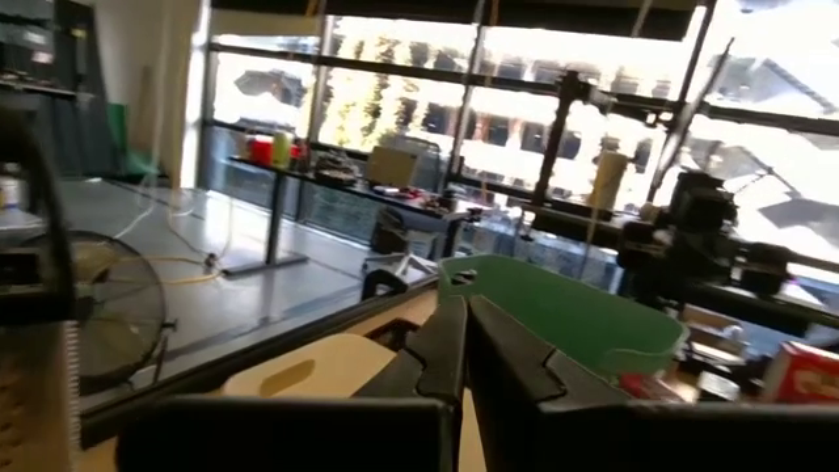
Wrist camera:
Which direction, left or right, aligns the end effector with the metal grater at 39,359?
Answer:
left
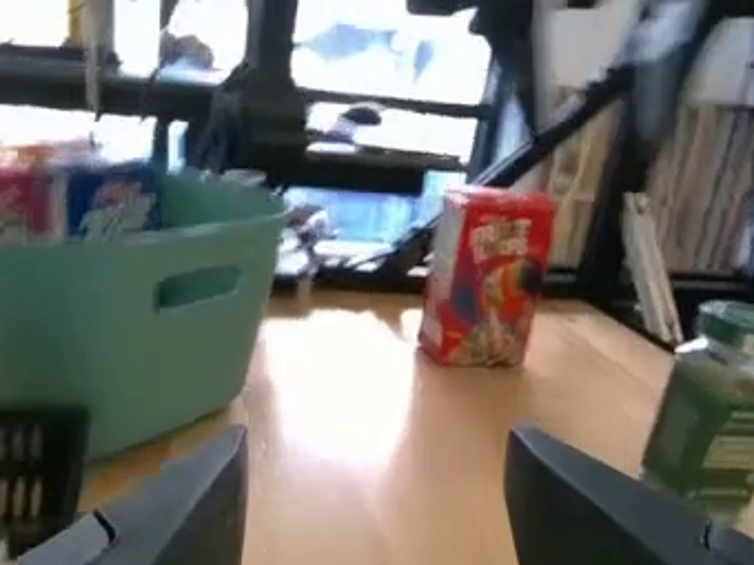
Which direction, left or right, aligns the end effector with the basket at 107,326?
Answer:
left
